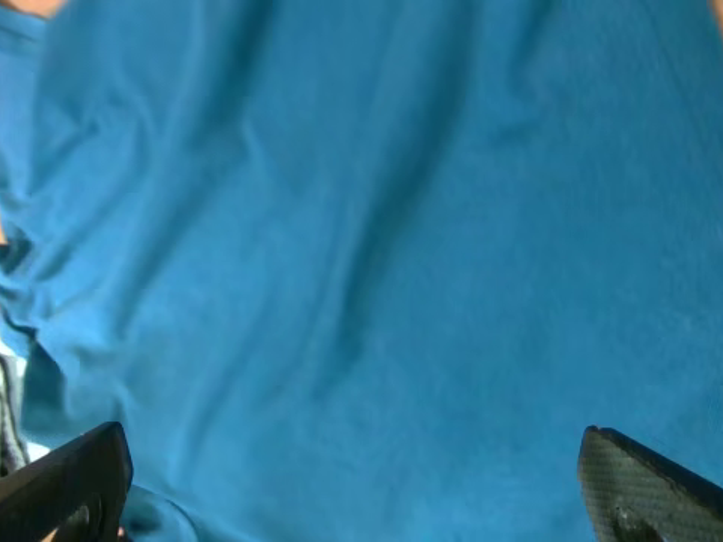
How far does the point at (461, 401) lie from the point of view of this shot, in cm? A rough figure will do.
The camera is 26 cm from the point at (461, 401).

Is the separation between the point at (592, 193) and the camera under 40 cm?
Yes

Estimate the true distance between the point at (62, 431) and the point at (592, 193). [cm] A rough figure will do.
About 58 cm apart.

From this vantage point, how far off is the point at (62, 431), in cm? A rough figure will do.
I'd estimate 54 cm.

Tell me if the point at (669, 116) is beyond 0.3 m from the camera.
No

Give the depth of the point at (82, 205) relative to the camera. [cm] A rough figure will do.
Maybe 45 cm.

